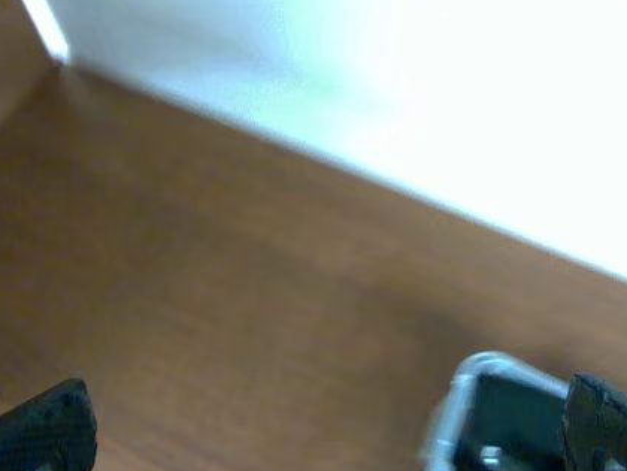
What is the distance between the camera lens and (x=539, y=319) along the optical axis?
0.576 metres

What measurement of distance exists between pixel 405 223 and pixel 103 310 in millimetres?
374

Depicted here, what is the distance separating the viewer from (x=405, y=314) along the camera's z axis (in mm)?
569

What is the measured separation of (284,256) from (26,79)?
0.438 metres

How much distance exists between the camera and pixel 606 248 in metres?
0.587

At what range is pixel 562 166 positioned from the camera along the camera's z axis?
0.508 m

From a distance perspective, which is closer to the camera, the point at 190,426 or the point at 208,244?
the point at 190,426

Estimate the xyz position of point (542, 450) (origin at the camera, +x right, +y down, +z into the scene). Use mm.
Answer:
(188, 176, 388)

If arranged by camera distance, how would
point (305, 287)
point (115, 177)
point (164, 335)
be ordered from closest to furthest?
point (164, 335) < point (305, 287) < point (115, 177)

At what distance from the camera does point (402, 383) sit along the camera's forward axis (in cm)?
53.3

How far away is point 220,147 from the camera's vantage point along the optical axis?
66.1cm

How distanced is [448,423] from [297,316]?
223 millimetres

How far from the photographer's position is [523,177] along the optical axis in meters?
0.545

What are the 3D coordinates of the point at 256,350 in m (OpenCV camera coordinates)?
(-0.063, 0.127, 0.541)

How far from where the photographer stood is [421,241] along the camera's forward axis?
61.4 cm

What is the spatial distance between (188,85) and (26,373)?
0.399 metres

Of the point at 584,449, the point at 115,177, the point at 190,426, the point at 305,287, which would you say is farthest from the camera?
the point at 115,177

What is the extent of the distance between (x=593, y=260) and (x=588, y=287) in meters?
0.040

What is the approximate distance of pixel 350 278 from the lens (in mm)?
586

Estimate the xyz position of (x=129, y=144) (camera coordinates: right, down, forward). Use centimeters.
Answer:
(-24.5, -12.2, 65.5)

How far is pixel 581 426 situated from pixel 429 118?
483 mm

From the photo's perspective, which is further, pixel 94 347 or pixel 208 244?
pixel 208 244
